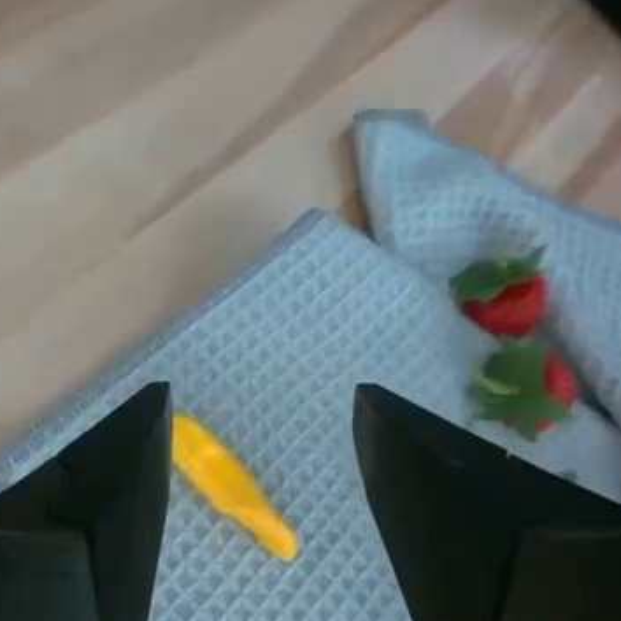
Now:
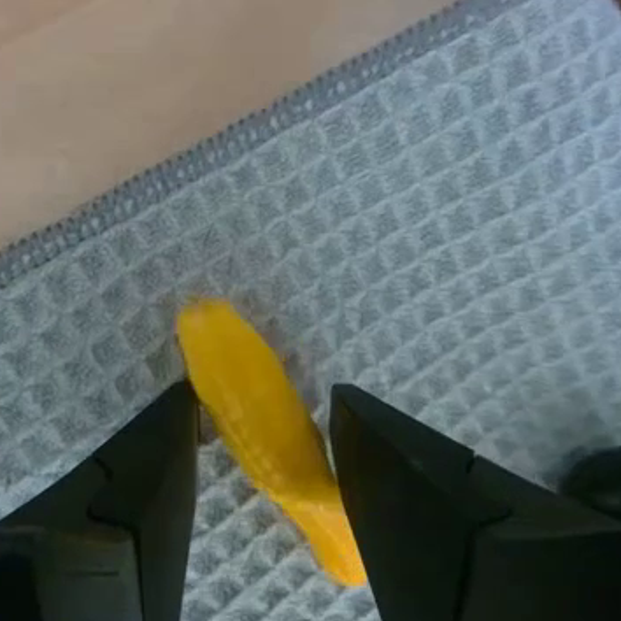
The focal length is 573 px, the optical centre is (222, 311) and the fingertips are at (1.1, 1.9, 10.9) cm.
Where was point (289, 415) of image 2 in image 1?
[232, 466]
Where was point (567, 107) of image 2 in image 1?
[342, 280]
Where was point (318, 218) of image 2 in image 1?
[227, 359]
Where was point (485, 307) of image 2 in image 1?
[330, 390]
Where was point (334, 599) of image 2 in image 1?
[280, 579]
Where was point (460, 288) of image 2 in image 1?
[314, 383]
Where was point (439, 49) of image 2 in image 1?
[268, 266]
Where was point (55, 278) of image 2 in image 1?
[95, 413]
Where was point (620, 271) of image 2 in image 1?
[396, 357]
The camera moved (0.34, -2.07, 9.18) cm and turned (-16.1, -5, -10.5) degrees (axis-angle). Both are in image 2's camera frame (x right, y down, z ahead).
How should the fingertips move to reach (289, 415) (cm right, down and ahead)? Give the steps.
Match in image 1: (232, 466)
Lens distortion: small
Corrected for the turn = (232, 466) rotated by (16.1, 5, 10.5) degrees = (268, 306)
Parallax in y = 306 - 415 = -109 px
Pixels from centre = 306 - 311 = -5 px
Depth = (focal length × move down - pixels from centre × move ahead) / parallax = (573 × (-2.07) - (-5) × 9.18) / (-109) = (-1186.11 - (-45.9)) / (-109) = -1140.21 / (-109) = 10.5 cm
Right of the camera = (x - centre x) × depth / focal length = (289 - 222) × 10.5 / 573 = 1.2 cm
Down from the camera = (y - centre y) × depth / focal length = (415 - 311) × 10.5 / 573 = 1.9 cm
From the fingertips = (right, down, depth) - fingertips = (1.2, 1.9, 10.5) - (1.1, 1.9, 10.9) = (0.1, 0.0, -0.4) cm
Between the fingers? yes
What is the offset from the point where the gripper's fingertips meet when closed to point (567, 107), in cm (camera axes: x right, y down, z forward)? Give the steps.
Match in image 1: (342, 280)
Lens distortion: small
Corrected for the turn = (342, 280) rotated by (16.1, 5, 10.5) degrees = (423, 139)
Parallax in x = 423 - 567 = -144 px
Pixels from centre = 423 - 222 = 201 px
Depth = (focal length × move right - pixels from centre × move ahead) / parallax = (573 × 0.34 - 201 × 9.18) / (-144) = (194.82 - 1845.18) / (-144) = -1650.36 / (-144) = 11.5 cm
Right of the camera = (x - centre x) × depth / focal length = (567 - 222) × 11.5 / 573 = 6.9 cm
Down from the camera = (y - centre y) × depth / focal length = (107 - 311) × 11.5 / 573 = -4.1 cm
From the fingertips = (right, down, depth) - fingertips = (6.9, -4.1, 11.5) - (1.1, 1.9, 10.9) = (5.8, -6.0, 0.6) cm
Between the fingers? no
